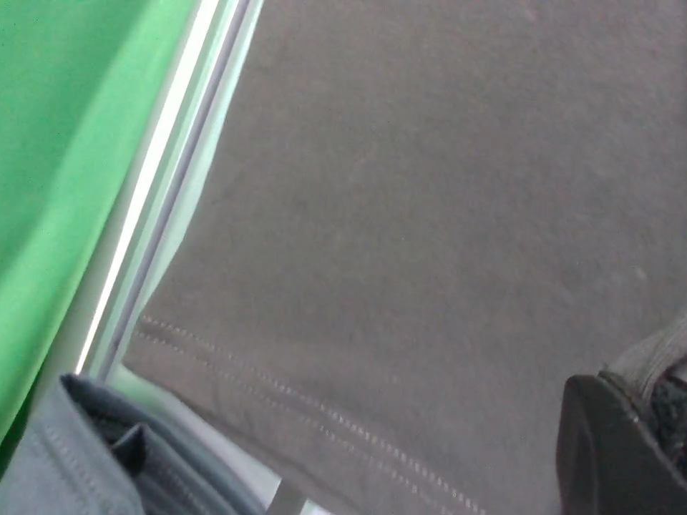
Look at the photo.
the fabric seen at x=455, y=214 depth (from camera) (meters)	0.192
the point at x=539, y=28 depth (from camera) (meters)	0.186
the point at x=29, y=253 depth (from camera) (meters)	0.234
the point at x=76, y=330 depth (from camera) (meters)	0.251
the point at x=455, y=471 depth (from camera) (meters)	0.184
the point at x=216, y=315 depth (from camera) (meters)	0.222
